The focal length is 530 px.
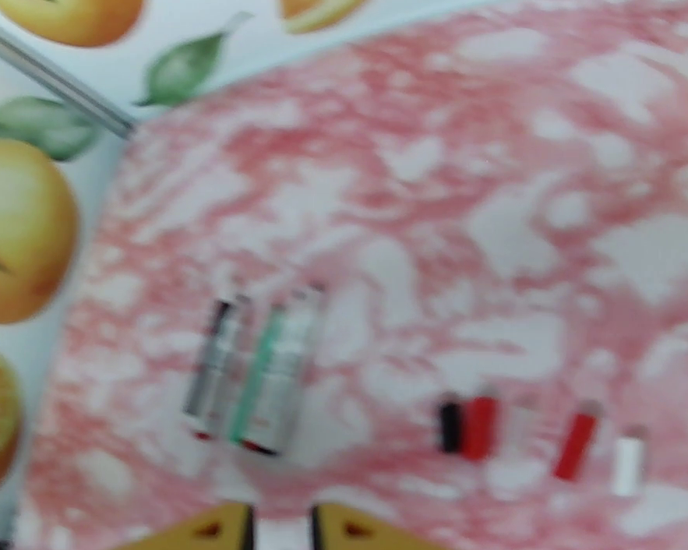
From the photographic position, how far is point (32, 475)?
555 millimetres

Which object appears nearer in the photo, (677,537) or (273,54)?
(677,537)

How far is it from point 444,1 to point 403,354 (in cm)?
35.2

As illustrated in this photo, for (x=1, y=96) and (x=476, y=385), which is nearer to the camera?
(x=476, y=385)

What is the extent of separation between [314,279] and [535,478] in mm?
235

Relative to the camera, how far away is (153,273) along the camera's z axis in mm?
553

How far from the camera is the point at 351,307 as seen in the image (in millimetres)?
390

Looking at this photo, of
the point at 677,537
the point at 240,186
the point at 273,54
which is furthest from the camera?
the point at 273,54

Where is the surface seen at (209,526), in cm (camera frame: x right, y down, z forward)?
(-2.1, 4.2, 7.7)

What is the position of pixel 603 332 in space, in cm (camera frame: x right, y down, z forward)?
(15.7, 3.4, 28.1)

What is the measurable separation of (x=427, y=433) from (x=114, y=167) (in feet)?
2.315

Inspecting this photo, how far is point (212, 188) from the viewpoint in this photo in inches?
21.74

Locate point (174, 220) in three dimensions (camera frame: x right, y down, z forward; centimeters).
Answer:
(-19.2, -6.2, 57.1)

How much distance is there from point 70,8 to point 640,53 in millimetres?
655

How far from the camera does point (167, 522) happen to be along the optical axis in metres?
0.403

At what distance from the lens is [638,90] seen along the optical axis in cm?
31.7

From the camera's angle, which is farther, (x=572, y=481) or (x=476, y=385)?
(x=476, y=385)

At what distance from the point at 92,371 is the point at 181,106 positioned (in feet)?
1.251

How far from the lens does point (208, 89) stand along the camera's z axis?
0.675 m

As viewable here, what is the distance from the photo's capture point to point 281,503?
0.354 m

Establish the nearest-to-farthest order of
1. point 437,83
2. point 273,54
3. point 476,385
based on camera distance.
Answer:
point 476,385 → point 437,83 → point 273,54

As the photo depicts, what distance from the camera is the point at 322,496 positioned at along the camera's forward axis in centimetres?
33.9

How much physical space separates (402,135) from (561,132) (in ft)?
0.457
